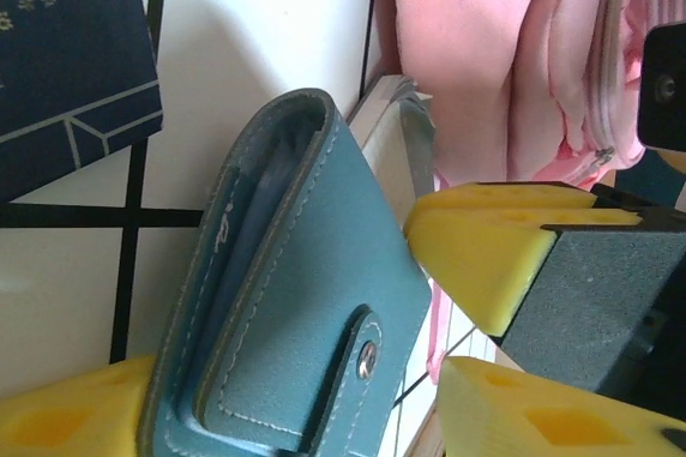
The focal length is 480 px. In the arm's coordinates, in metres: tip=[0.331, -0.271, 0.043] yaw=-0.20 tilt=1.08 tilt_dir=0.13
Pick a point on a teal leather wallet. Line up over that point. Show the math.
Teal leather wallet: at (302, 311)
Spot straight below the gripper: (295, 374)
Offset right in the image ≈ 0.003 m
Offset up in the image ≈ 0.013 m
Image right, in the arm's axes = (cos(yaw), sin(yaw)) = (cos(-0.20), sin(-0.20)) = (0.980, -0.199)
Image up, in the arm's axes = (-sin(yaw), cos(yaw)) = (0.199, 0.980)
Move = offset right * image right + offset up * image up = 0.003 * (0.980, -0.199) + 0.013 * (0.199, 0.980) = (0.006, 0.012) m
Target = tip + move = (0.331, -0.271) + (0.006, 0.012) = (0.337, -0.259) m
Length of the move = sqrt(0.006^2 + 0.012^2) = 0.013 m
Lined up already (within 0.02 m)? 0.013 < 0.02, so yes
